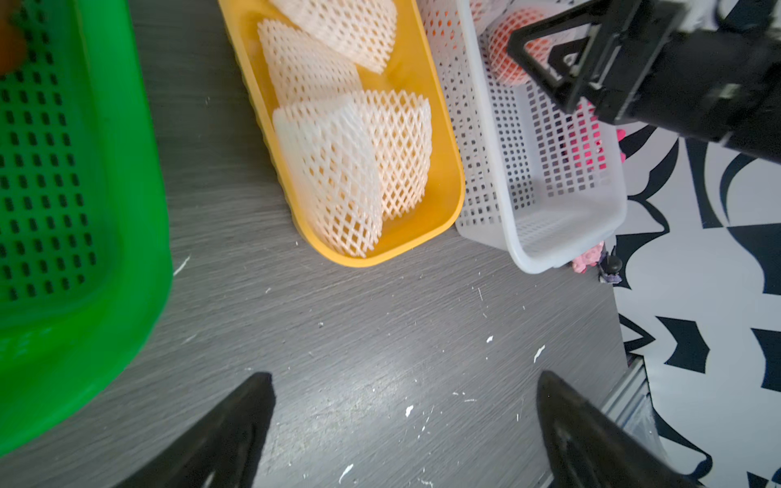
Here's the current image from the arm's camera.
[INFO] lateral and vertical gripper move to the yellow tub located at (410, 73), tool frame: Right by 13 mm, then up by 99 mm
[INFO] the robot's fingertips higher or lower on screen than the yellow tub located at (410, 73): Lower
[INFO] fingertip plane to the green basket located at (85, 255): 82 mm
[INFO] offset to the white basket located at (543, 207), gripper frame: Right by 227 mm, then down by 68 mm, then forward by 333 mm
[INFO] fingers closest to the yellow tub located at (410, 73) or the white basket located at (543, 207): The yellow tub
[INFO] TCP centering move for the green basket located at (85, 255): Left by 192 mm, then up by 2 mm
